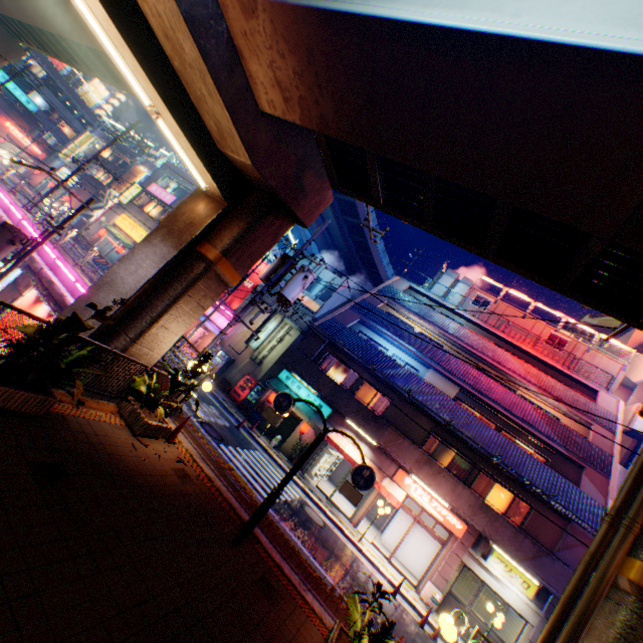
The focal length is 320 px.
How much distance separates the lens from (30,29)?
19.7 metres

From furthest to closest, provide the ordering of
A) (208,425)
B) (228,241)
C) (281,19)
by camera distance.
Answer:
1. (208,425)
2. (228,241)
3. (281,19)

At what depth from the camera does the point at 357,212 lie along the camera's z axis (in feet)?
133

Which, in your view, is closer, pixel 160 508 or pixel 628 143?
pixel 628 143

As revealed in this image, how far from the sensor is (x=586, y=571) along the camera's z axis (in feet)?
18.4

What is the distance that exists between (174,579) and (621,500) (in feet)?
25.9

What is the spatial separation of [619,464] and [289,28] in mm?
30149

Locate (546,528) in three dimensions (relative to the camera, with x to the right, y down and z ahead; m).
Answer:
(10.90, 10.07, 15.60)

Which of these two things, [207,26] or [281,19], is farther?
[207,26]

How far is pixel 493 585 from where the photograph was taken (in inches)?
583

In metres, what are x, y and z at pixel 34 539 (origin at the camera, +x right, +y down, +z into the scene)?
(-3.53, 2.67, 3.95)

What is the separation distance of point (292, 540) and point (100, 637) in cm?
750

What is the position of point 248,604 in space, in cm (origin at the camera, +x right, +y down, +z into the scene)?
(-132, 511, 580)

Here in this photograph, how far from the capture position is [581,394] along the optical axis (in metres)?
21.1

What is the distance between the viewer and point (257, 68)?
645 centimetres

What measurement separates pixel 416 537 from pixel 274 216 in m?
19.7

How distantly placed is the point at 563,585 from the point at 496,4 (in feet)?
64.7

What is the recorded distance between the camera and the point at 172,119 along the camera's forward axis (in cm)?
752

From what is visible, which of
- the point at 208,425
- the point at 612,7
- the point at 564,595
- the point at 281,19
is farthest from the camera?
the point at 208,425

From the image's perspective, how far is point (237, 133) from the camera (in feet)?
23.8

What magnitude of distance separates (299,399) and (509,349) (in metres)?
22.8

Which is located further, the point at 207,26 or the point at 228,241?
the point at 228,241

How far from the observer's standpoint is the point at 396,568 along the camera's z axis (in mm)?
16453
